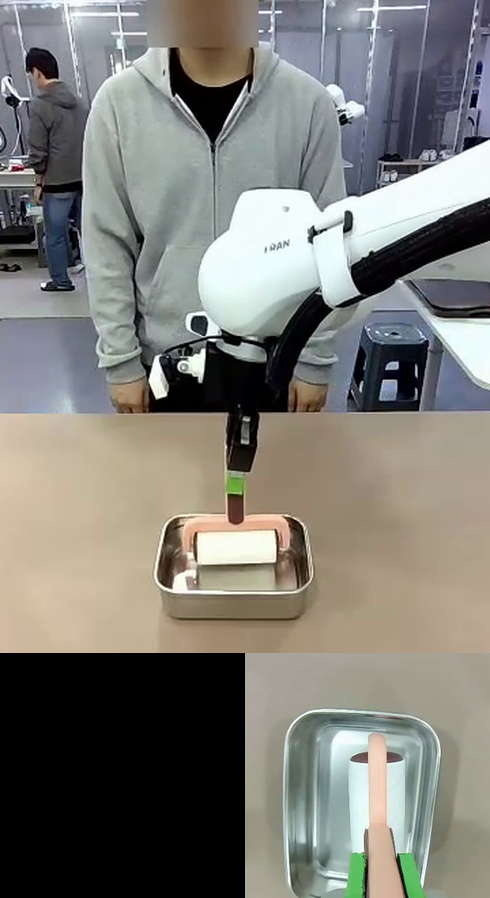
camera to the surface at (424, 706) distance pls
274 millimetres or so.

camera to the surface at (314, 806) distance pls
297 millimetres or so.

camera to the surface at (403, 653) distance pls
268 millimetres or so.

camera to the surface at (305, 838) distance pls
293 millimetres or so.

